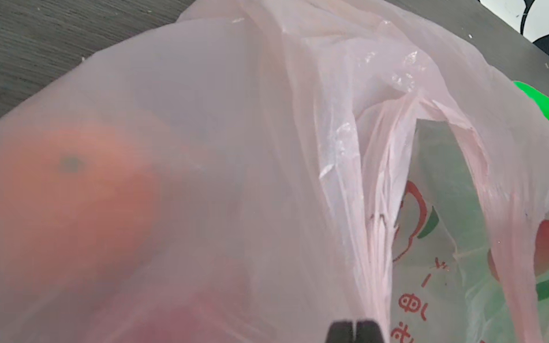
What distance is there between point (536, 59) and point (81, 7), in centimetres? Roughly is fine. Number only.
77

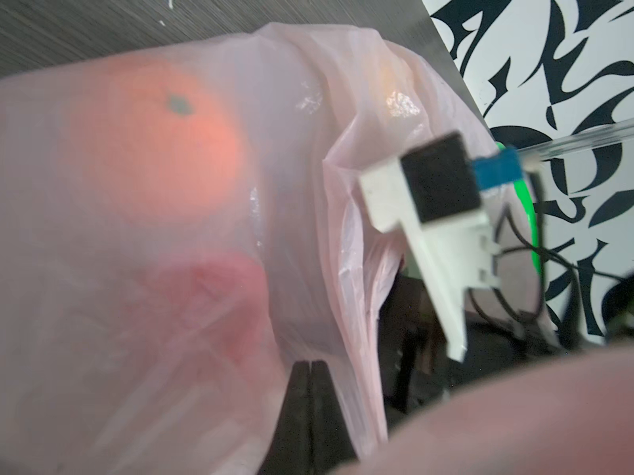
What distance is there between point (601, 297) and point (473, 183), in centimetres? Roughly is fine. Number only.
83

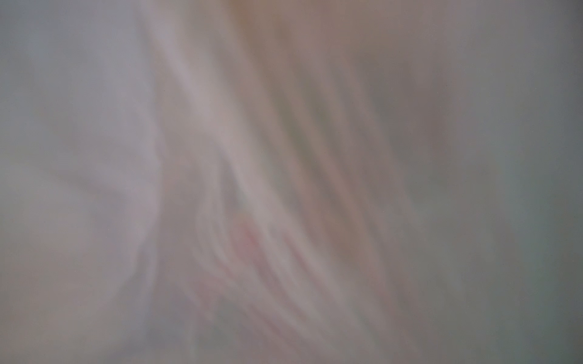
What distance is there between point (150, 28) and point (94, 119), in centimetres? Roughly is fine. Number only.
6

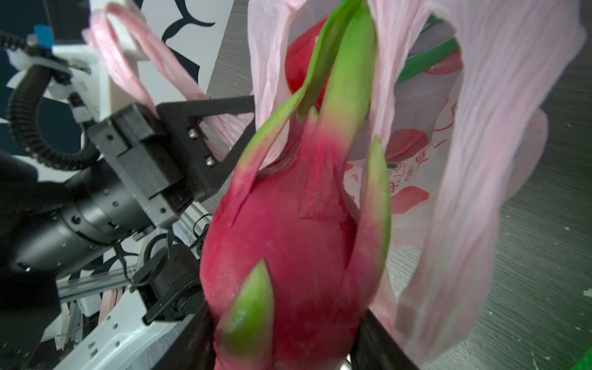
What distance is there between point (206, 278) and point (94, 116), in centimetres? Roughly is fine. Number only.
14

